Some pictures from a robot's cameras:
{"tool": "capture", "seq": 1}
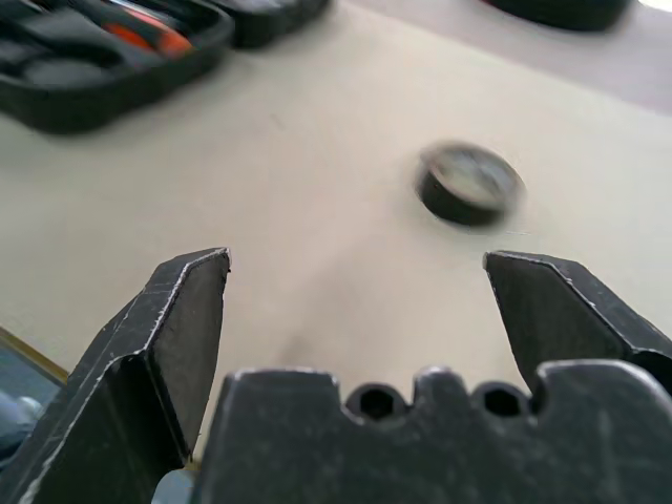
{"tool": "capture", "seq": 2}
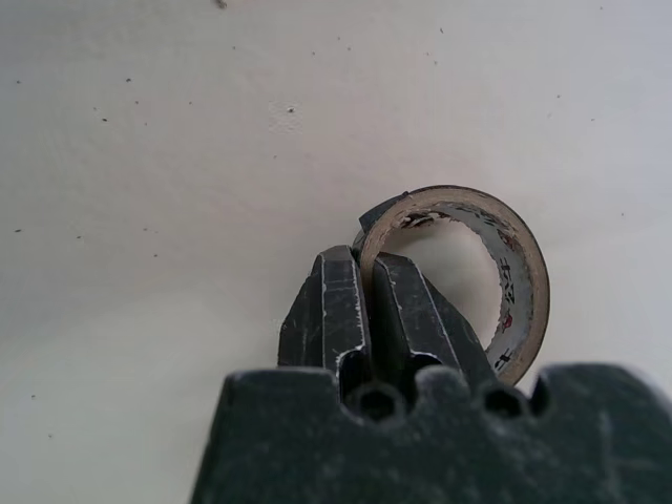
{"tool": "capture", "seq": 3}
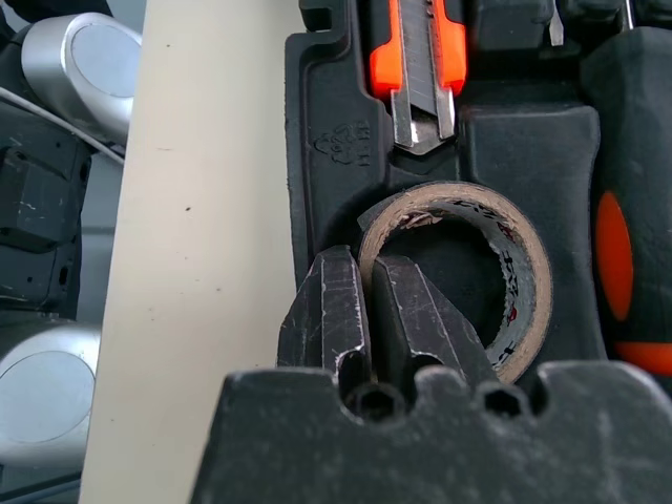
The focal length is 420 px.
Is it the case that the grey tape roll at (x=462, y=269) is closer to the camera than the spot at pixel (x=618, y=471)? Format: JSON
{"answer": false}
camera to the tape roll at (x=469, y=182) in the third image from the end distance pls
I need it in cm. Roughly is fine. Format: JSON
{"answer_cm": 21}
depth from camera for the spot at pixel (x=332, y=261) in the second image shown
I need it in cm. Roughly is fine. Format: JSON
{"answer_cm": 10}
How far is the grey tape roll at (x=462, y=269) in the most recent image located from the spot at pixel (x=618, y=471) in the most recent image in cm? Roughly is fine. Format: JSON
{"answer_cm": 7}
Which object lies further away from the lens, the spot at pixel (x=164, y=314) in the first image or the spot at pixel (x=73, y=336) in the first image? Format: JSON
{"answer": "spot at pixel (x=73, y=336) in the first image"}
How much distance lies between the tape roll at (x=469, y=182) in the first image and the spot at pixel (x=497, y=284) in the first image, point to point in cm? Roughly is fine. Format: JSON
{"answer_cm": 12}
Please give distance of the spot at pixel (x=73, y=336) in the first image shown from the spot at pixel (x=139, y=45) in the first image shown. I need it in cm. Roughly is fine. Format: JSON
{"answer_cm": 17}
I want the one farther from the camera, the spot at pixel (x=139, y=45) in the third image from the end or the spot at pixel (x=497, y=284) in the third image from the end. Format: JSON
{"answer": "spot at pixel (x=139, y=45) in the third image from the end"}
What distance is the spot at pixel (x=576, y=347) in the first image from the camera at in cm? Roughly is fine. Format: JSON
{"answer_cm": 7}
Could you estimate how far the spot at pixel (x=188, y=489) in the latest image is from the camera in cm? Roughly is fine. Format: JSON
{"answer_cm": 12}
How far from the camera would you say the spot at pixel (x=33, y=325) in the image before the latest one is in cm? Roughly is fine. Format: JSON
{"answer_cm": 10}
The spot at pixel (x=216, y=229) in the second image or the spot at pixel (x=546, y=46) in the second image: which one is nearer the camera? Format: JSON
{"answer": "spot at pixel (x=216, y=229) in the second image"}
